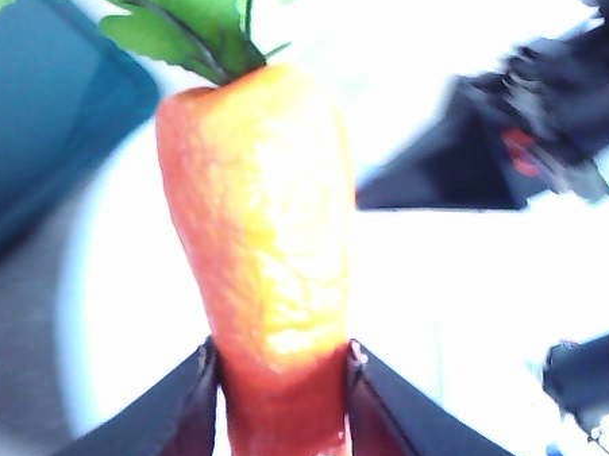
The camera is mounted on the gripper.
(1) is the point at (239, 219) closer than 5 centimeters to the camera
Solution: nope
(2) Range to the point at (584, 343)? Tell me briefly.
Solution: About 48.6 centimeters from the camera.
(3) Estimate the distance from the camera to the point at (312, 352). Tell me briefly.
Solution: Around 11.8 centimeters.
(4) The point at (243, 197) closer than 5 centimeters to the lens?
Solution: nope
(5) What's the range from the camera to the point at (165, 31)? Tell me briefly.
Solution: Approximately 11.6 centimeters.
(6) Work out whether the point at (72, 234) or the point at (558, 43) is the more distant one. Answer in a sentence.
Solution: The point at (72, 234) is further.
